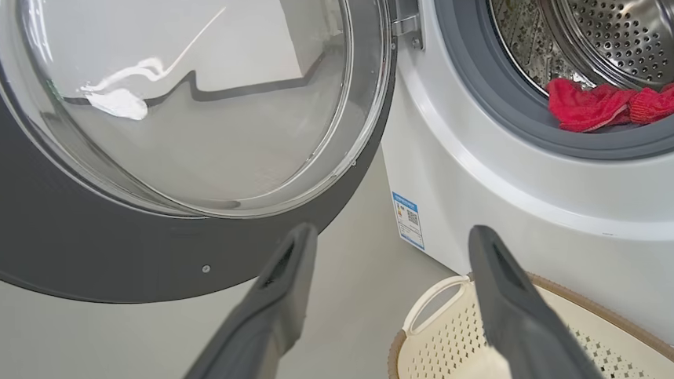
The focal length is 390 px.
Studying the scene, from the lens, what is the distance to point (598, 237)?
37.3 centimetres

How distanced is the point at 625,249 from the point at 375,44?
1.154 ft

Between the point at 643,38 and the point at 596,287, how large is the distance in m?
0.410

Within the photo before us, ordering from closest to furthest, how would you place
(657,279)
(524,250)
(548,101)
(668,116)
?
(668,116) → (657,279) → (548,101) → (524,250)

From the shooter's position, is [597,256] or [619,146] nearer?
[619,146]

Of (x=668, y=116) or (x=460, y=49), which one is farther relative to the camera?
(x=460, y=49)

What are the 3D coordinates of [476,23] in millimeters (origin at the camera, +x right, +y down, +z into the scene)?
(169, -203, 444)

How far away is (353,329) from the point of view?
0.622 metres

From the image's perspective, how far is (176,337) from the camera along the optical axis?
2.252ft

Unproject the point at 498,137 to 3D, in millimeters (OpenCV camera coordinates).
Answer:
(196, -63, 448)

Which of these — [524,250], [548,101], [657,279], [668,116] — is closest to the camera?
[668,116]

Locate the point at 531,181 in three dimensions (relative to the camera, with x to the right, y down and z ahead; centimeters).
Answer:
(23.0, -0.9, 43.4)

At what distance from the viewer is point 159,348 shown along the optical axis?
2.197 ft

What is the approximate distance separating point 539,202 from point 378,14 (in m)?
0.294

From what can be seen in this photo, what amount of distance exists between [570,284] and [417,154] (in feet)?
0.879

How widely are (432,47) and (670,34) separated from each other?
38.1 centimetres

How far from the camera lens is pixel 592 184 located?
14.65 inches

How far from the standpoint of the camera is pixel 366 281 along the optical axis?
2.307ft

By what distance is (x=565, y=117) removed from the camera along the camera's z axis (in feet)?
1.259

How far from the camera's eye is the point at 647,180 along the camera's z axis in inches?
12.75

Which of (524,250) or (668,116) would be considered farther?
(524,250)

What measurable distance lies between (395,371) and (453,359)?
0.131 meters

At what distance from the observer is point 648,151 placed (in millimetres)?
309
